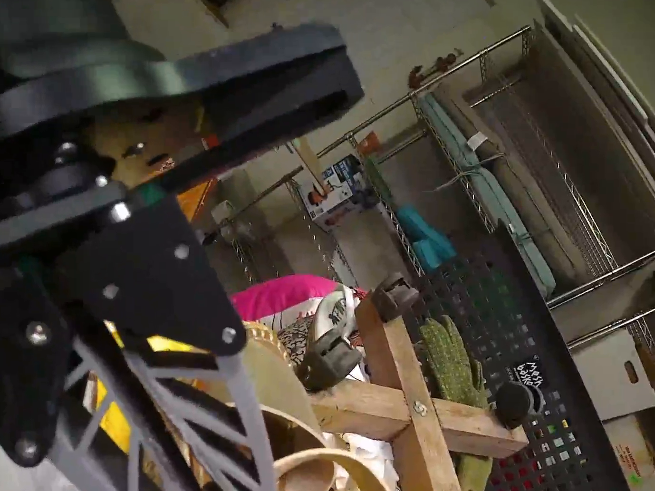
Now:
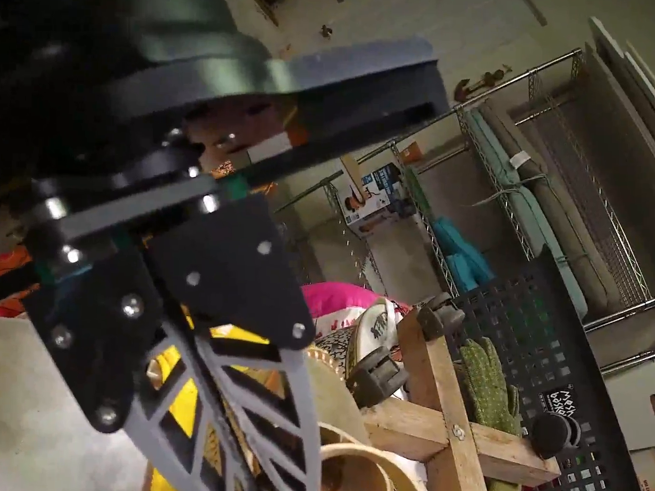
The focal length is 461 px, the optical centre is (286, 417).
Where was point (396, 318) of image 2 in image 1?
[354, 303]
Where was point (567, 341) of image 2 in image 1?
[528, 313]
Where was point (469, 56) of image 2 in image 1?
[422, 43]
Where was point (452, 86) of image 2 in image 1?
[402, 73]
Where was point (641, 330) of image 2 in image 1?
[611, 299]
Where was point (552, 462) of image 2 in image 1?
[519, 431]
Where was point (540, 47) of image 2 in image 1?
[490, 27]
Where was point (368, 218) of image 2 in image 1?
[332, 211]
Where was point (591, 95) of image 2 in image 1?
[543, 71]
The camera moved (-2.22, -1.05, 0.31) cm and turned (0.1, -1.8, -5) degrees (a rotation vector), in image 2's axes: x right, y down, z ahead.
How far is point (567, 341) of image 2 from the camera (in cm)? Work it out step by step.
In image 1: (528, 313)
Lens distortion: too large to triangulate
Depth by eye: about 68.9 cm
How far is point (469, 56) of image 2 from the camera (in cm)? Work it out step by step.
In image 1: (422, 43)
Lens distortion: too large to triangulate
Depth by eye: about 233.0 cm
